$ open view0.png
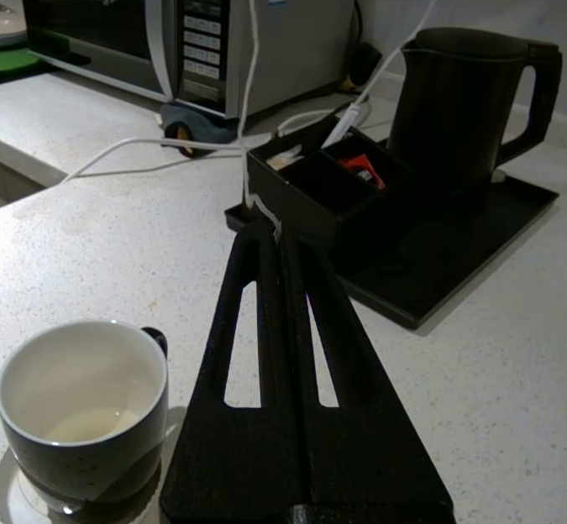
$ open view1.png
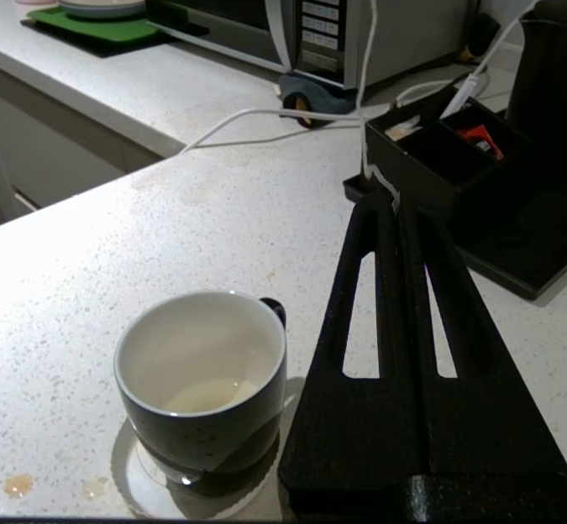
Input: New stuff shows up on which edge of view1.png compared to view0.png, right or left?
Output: left
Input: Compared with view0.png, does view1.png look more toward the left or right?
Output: left
